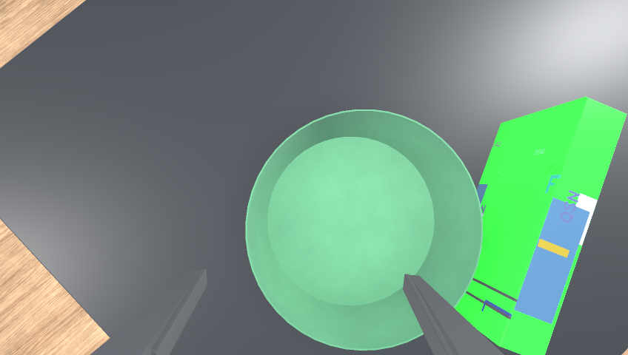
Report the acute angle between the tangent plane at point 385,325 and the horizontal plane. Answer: About 81 deg
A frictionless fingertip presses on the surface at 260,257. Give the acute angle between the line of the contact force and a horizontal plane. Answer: About 9 deg
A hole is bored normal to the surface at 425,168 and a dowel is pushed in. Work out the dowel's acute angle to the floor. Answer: About 13 deg
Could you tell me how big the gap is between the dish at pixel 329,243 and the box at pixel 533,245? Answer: About 13 mm
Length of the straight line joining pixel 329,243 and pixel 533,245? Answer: About 132 mm
